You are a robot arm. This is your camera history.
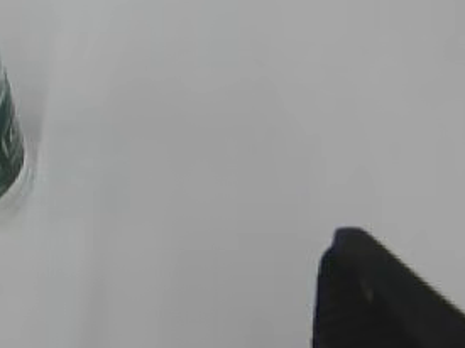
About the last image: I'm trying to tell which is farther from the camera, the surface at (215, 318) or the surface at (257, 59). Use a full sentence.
Of the surface at (215, 318) and the surface at (257, 59), the one farther from the camera is the surface at (257, 59).

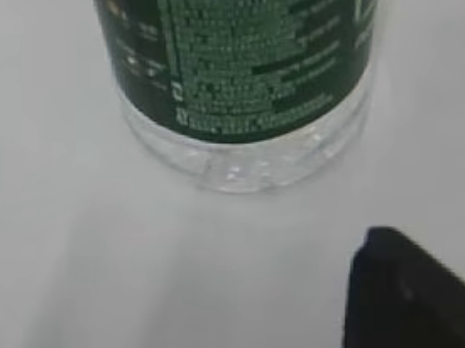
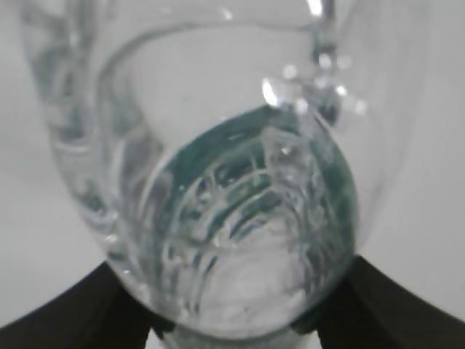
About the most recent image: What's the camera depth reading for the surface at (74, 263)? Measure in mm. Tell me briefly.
The depth of the surface at (74, 263) is 303 mm.

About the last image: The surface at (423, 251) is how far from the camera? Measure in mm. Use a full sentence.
The surface at (423, 251) has a depth from the camera of 316 mm.

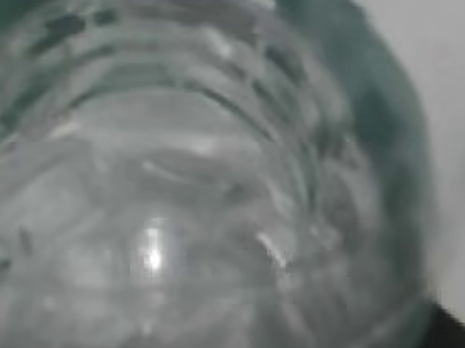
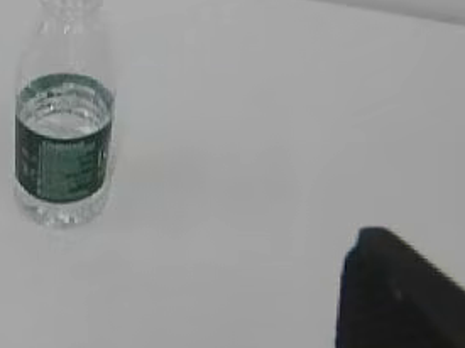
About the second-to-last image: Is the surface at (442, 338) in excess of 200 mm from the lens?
nope

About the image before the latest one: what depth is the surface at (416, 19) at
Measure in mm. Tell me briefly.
The surface at (416, 19) sits 210 mm from the camera.

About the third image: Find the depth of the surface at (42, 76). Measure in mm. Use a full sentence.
In camera coordinates, the surface at (42, 76) has a depth of 244 mm.

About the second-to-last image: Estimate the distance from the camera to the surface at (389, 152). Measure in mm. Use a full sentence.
The estimated depth of the surface at (389, 152) from the camera is 184 mm.

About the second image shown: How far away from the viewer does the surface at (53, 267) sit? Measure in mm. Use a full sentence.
Measured from the camera, the surface at (53, 267) is 189 mm away.

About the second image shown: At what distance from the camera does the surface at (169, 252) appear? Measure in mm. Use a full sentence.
The distance between the lens and the surface at (169, 252) is 190 mm.

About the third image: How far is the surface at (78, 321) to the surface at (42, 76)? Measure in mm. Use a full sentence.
distance from the surface at (78, 321) to the surface at (42, 76) is roughly 223 mm

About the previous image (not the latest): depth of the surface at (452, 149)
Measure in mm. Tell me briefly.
The camera depth at the surface at (452, 149) is 184 mm.

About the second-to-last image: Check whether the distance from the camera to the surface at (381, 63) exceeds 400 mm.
nope

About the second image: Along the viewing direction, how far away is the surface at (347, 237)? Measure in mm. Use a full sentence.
The range from the camera to the surface at (347, 237) is 189 mm.

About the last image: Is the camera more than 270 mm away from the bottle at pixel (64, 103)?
yep

